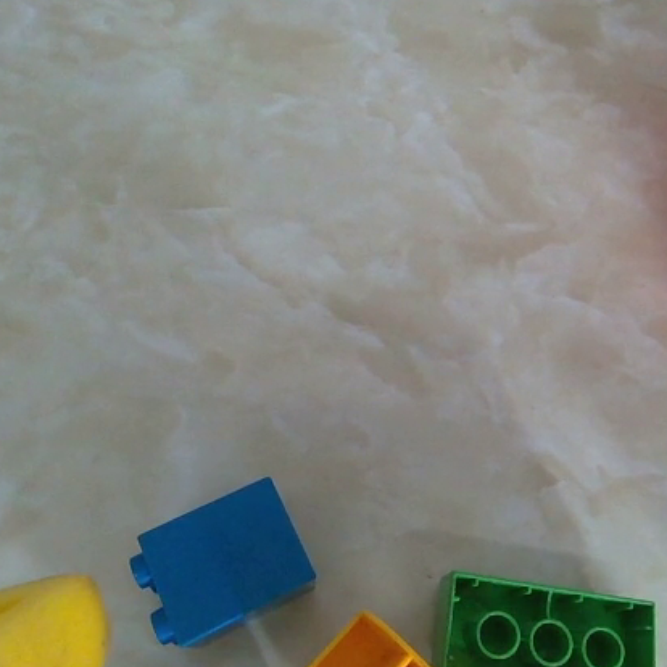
Q1. Measured from the camera's view, what's the offset of the blue brick at (224, 561) from the green brick at (526, 640) in left/right, up/down and forward/back? Answer in mm.
A1. 83 left, 27 up, 14 back

Q2. Would a finger opening of 20 mm be too small for the blue brick at (224, 561)?
A2. yes

